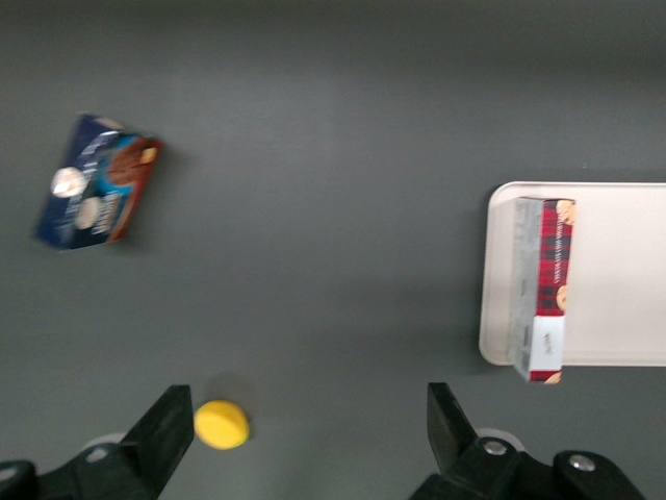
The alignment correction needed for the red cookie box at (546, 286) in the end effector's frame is 26.4cm to the right and 3.7cm down.
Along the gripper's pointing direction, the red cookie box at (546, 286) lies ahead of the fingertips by 30.9cm.
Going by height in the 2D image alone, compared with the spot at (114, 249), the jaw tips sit lower.
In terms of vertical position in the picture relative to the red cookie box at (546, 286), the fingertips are further down.
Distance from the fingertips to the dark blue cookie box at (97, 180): 44.6cm.
